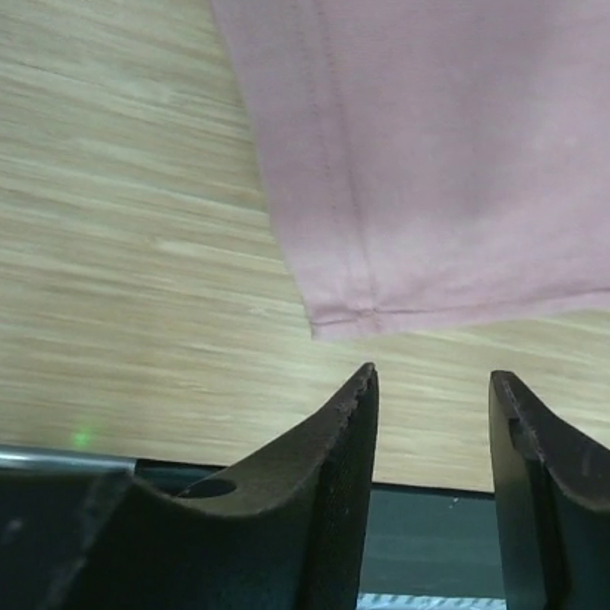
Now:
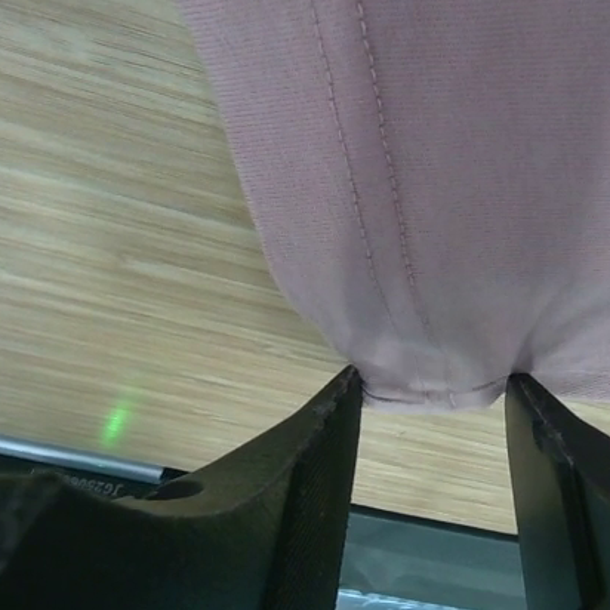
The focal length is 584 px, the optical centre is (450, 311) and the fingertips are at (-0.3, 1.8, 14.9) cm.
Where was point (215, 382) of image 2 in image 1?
[203, 349]
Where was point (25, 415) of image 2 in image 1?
[20, 413]
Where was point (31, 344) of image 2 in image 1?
[56, 329]
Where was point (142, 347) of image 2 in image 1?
[150, 320]
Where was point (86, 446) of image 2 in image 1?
[64, 444]
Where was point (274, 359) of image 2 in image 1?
[253, 319]
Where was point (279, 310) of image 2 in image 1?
[264, 274]
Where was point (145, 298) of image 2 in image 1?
[163, 273]
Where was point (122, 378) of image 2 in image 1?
[124, 356]
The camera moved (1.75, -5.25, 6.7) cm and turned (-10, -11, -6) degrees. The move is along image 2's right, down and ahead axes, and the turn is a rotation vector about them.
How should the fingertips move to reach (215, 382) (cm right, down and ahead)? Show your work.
Same point in image 1: (203, 349)
Lens distortion: small
Without the rotation = (203, 349) rotated by (10, 11, 6) degrees = (328, 228)
Disparity in y = 228 - 382 = -154 px
Pixels from centre = 228 - 311 = -83 px
Depth = (focal length * move down - pixels from centre * move ahead) / disparity = (584 * (-5.25) - (-83) * 6.7) / (-154) = (-3066 - (-556.1)) / (-154) = -2509.9 / (-154) = 16.3 cm
Right of the camera = (x - centre x) * depth / focal length = (215 - 450) * 16.3 / 584 = -6.6 cm
Down from the camera = (y - centre y) * depth / focal length = (382 - 311) * 16.3 / 584 = 2.0 cm
Offset = (right, down, depth) - fingertips = (-6.6, 2.0, 16.3) - (-0.3, 1.8, 14.9) = (-6.3, 0.2, 1.4) cm
Between the fingers? no
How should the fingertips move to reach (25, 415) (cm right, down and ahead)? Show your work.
Same point in image 1: (20, 413)
Lens distortion: small
Without the rotation = (20, 413) rotated by (10, 11, 6) degrees = (174, 270)
Disparity in x = 174 - 25 = 149 px
Pixels from centre = 174 - 450 = -276 px
Depth = (focal length * move right - pixels from centre * move ahead) / disparity = (584 * 1.75 - (-276) * 6.7) / 149 = (1022 - (-1849.2)) / 149 = 2871.2 / 149 = 19.3 cm
Right of the camera: about -14.2 cm
Down from the camera: about 3.5 cm
Offset = (right, down, depth) - fingertips = (-14.2, 3.5, 19.3) - (-0.3, 1.8, 14.9) = (-13.9, 1.7, 4.4) cm
Between the fingers? no
